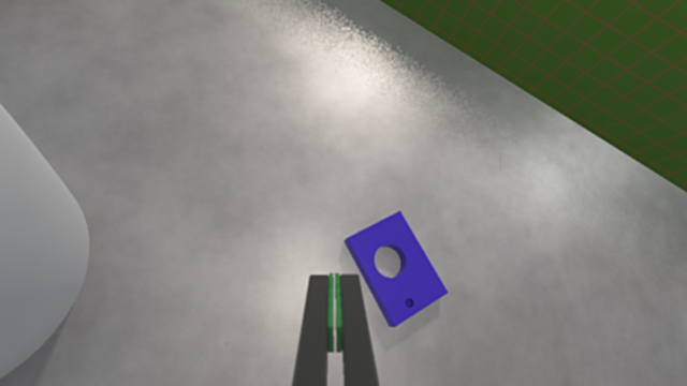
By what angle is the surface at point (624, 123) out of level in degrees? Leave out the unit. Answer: 90
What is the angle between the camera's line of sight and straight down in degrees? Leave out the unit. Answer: 22
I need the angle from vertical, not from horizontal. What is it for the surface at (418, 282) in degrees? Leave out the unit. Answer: 90
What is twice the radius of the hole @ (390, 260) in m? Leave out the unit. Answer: 0.03
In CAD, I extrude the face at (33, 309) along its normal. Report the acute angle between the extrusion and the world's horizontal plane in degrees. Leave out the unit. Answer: 13
